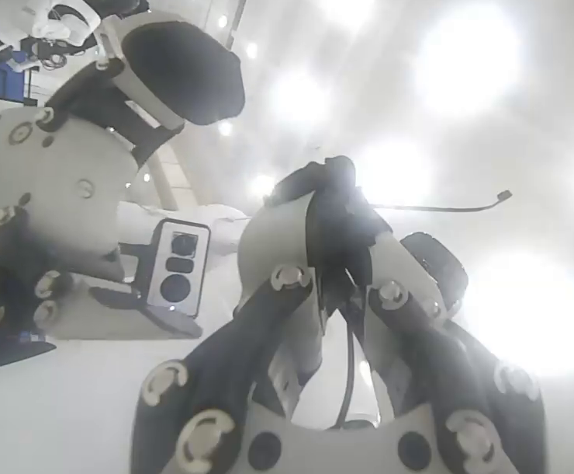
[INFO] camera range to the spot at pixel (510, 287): 3.68 m
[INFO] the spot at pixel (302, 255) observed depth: 0.11 m
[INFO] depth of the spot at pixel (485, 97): 3.37 m
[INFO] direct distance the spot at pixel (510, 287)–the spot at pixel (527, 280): 0.20 m
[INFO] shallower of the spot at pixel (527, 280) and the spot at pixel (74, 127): The spot at pixel (74, 127)
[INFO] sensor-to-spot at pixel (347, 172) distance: 0.12 m
